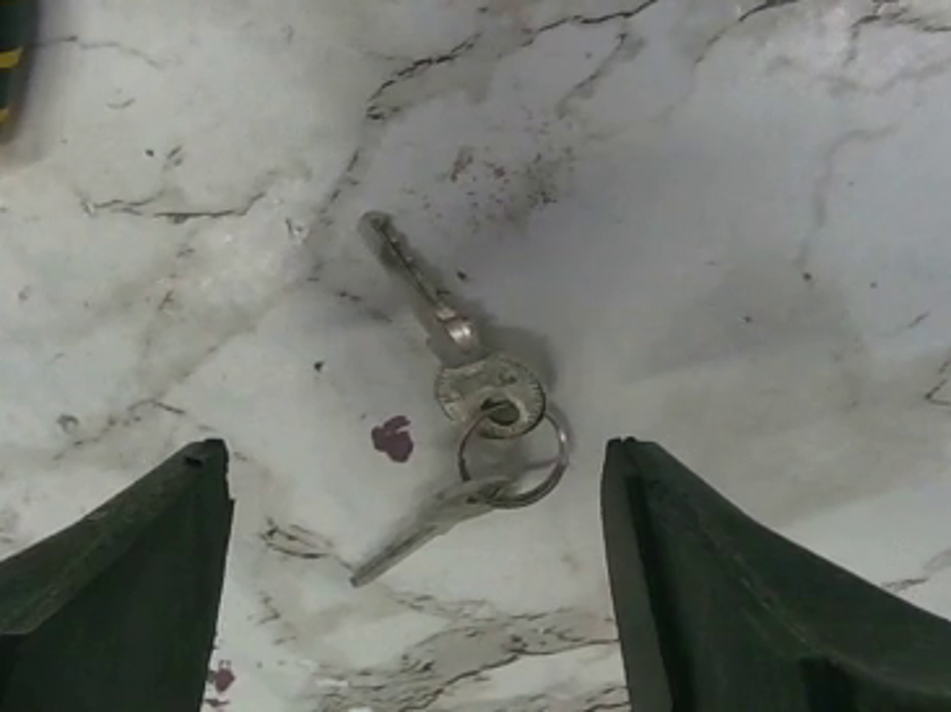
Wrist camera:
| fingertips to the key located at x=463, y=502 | 36 mm |
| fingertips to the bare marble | 79 mm |
